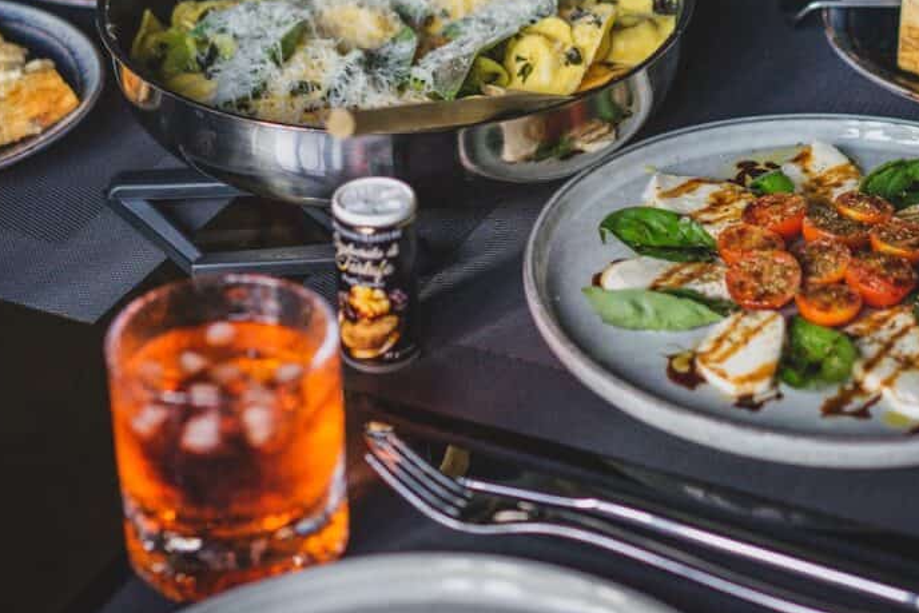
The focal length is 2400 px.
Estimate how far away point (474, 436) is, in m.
0.933
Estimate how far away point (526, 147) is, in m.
0.986
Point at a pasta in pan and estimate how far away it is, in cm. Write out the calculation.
Location: (401, 27)
Endpoints: (132, 47), (669, 15)
Apparent size = sqrt((669 - 132)**2 + (47 - 15)**2) = 538 px
True size ~ 24.6 cm
Depth = focal length * true size / apparent size = 2400 * 24.6 / 538 = 109.7 cm
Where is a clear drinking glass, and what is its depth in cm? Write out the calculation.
Location: (229, 433)
Endpoints: (226, 275), (231, 585)
Apparent size = sqrt((231 - 226)**2 + (585 - 275)**2) = 310 px
True size ~ 11.1 cm
Depth = focal length * true size / apparent size = 2400 * 11.1 / 310 = 85.9 cm
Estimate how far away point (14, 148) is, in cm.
108.9
